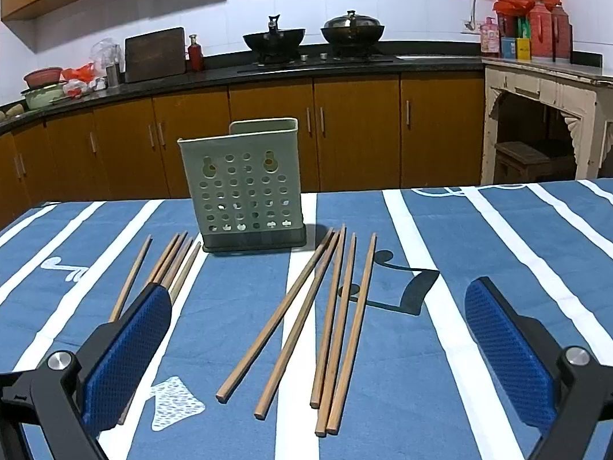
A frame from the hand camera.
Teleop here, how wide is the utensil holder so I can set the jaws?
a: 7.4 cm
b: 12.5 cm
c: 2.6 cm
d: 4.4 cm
b

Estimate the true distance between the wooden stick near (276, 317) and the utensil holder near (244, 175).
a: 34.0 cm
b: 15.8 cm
b

